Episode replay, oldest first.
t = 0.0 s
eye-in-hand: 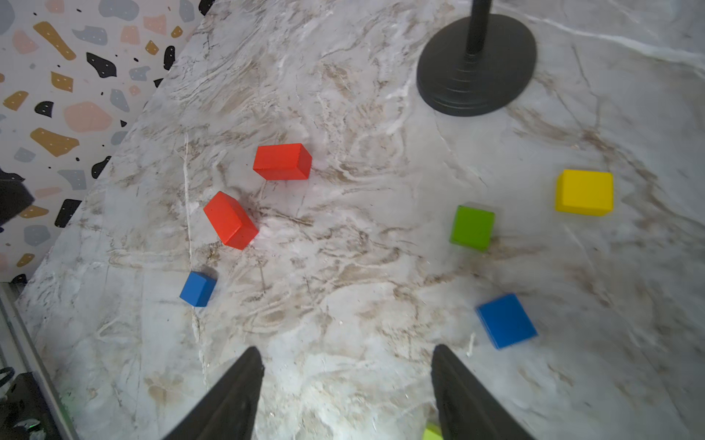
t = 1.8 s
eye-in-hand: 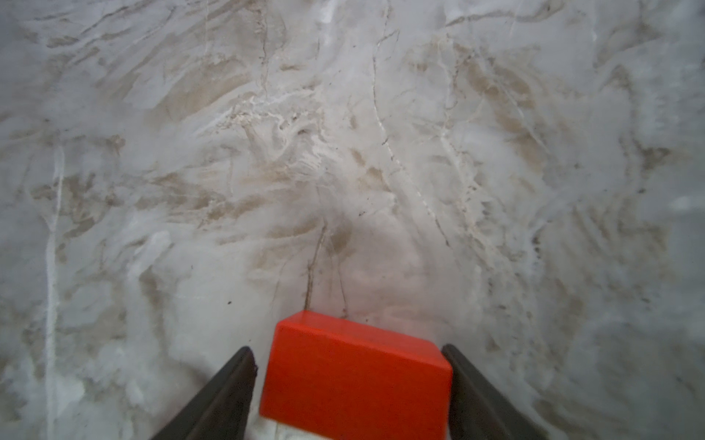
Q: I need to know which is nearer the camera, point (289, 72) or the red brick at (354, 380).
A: the red brick at (354, 380)
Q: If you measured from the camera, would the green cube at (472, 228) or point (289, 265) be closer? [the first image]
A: the green cube at (472, 228)
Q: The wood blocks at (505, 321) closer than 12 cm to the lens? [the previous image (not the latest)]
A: no
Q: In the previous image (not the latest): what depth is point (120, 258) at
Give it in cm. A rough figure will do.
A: approximately 36 cm
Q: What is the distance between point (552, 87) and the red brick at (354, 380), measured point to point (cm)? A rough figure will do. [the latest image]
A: approximately 15 cm
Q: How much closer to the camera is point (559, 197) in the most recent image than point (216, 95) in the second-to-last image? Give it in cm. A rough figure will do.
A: 29 cm
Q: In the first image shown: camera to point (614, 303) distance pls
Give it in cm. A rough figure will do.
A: approximately 18 cm
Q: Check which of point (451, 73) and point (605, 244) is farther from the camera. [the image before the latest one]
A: point (451, 73)
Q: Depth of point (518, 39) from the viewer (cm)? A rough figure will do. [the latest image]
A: approximately 13 cm
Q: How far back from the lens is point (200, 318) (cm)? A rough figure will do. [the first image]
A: approximately 29 cm
